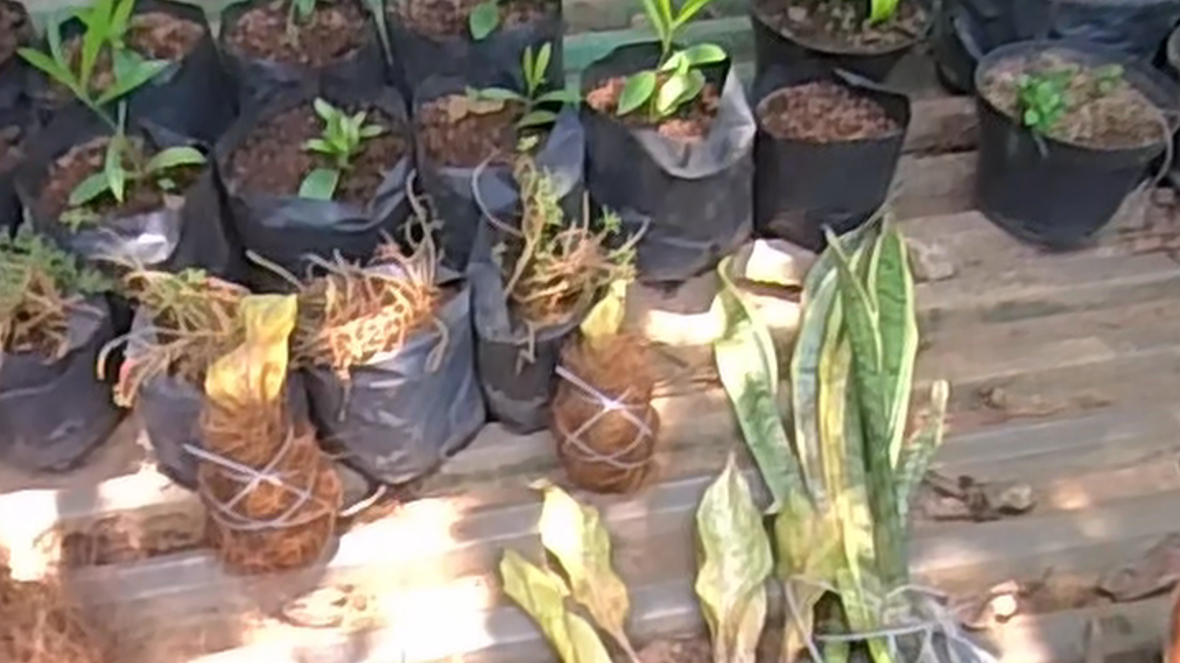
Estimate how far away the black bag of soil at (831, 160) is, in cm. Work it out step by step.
Edges: (819, 69), (819, 251)
True span ≈ 16.4 cm
Span in the image = 251 - 69 = 182 px
Focal length ≈ 1230 px
Distance = focal length · true span / span in the image = 1230 · 16.4 / 182 = 110.8 cm
